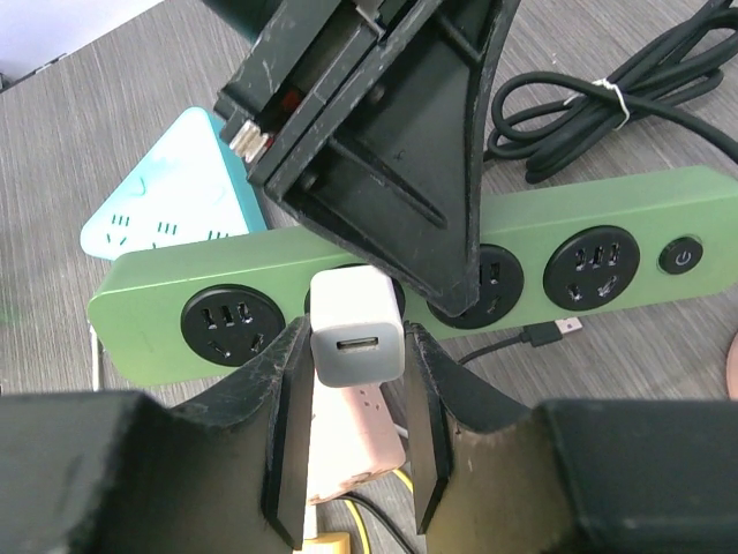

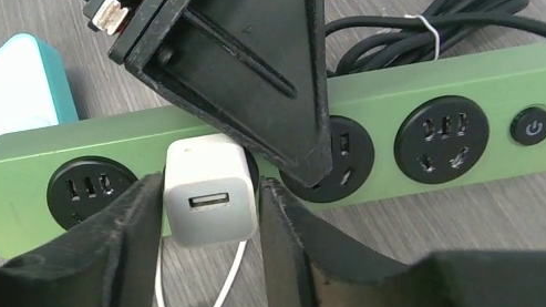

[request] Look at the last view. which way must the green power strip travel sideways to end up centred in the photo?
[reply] Left
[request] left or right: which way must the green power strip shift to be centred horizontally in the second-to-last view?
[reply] Left
